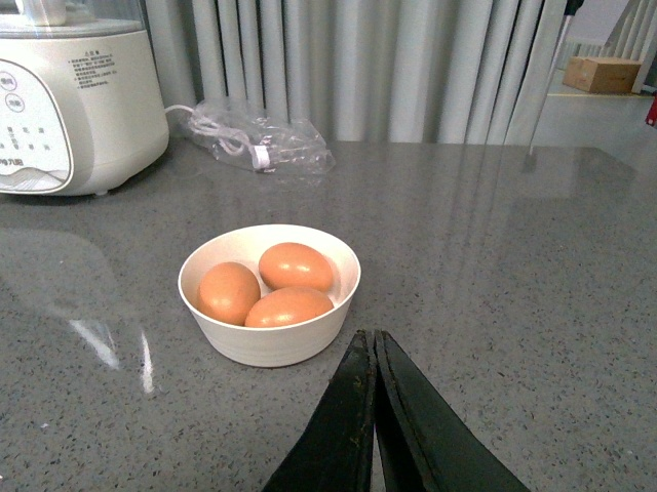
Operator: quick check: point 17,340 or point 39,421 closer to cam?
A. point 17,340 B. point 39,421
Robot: B
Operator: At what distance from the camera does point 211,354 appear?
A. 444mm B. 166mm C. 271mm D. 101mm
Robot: C
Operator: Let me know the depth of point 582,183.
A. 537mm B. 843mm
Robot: A
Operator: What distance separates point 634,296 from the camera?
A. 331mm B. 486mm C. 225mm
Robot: A
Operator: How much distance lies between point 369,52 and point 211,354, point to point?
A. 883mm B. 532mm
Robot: B
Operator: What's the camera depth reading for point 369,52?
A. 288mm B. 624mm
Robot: B
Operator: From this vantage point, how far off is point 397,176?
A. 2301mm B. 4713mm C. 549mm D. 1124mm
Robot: C
